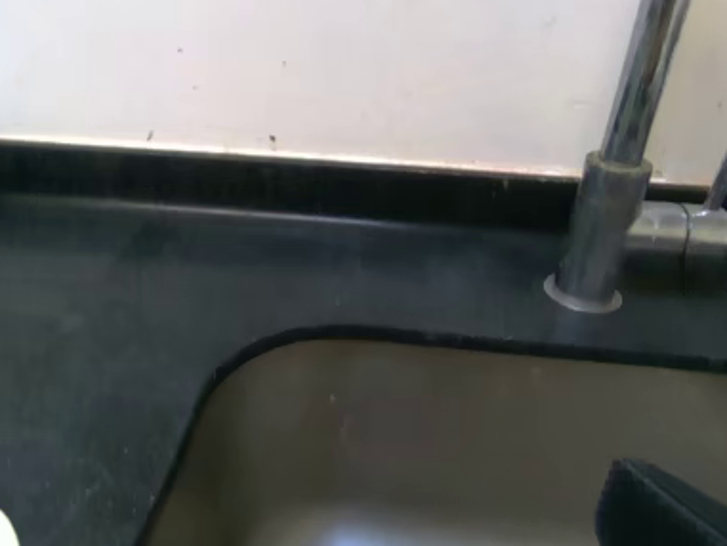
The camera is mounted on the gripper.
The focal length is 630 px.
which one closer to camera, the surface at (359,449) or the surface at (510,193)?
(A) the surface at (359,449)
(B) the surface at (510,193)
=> A
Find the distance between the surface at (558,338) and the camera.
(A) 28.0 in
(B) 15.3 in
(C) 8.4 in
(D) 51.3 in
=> B
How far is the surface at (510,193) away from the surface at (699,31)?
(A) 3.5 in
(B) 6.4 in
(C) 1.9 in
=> B
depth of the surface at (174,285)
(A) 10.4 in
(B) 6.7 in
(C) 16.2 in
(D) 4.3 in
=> C
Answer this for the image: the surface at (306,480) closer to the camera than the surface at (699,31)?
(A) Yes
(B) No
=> A
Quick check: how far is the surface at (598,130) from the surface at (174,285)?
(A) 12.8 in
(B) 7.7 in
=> A
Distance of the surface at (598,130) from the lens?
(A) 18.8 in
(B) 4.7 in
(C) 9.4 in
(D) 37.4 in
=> A
